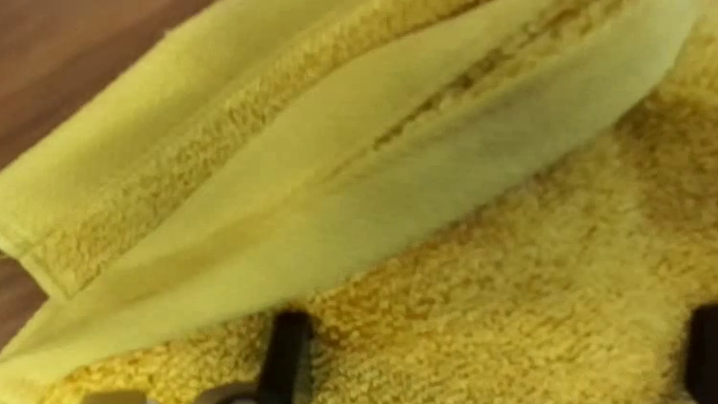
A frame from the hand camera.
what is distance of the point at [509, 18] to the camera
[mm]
134 mm
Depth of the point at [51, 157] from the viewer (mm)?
148 mm
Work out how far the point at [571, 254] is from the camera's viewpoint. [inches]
5.9 in
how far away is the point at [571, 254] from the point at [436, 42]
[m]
0.054 m
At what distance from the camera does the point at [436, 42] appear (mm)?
136 mm
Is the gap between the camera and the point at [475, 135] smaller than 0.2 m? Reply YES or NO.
YES
